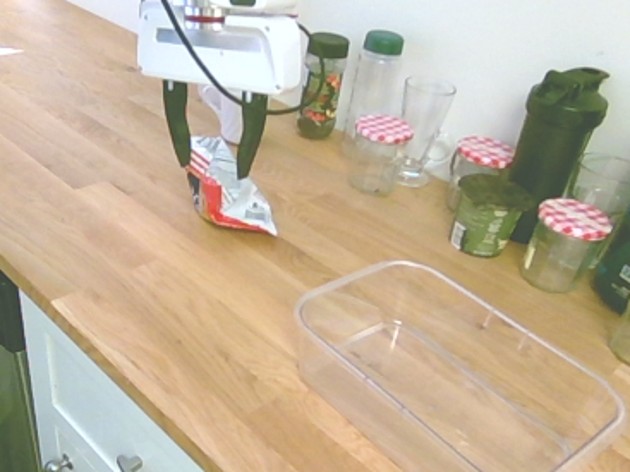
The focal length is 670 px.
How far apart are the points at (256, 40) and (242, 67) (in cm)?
3.1
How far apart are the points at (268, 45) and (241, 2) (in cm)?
4.7
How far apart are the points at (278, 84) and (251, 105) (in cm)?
4.5
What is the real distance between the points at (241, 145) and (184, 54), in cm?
11.4
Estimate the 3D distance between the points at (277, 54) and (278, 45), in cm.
0.8
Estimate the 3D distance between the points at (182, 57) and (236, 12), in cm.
9.2
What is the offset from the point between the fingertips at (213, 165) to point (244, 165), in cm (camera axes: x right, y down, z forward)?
3.6, 0.7, -3.5
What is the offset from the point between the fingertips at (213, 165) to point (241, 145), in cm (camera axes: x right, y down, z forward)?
3.2, -1.3, -4.6
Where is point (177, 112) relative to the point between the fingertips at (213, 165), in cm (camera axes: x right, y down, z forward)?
-4.1, -5.9, -1.0
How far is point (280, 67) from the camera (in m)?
0.66
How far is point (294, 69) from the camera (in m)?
0.68
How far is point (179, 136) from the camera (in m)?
0.78
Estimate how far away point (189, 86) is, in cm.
76.5
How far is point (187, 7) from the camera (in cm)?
69.0
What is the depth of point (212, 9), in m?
0.68
